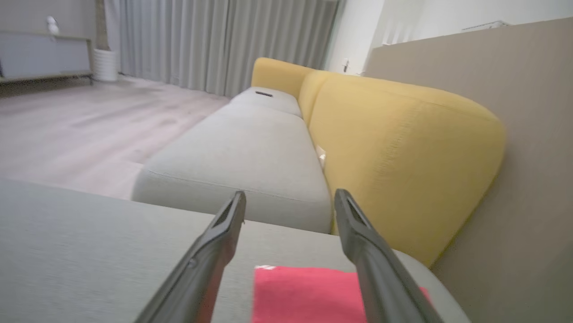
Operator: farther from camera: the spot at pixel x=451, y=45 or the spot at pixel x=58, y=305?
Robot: The spot at pixel x=451, y=45
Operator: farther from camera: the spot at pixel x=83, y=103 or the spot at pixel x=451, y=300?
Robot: The spot at pixel x=83, y=103
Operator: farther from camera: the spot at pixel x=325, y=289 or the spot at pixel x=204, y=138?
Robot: The spot at pixel x=204, y=138
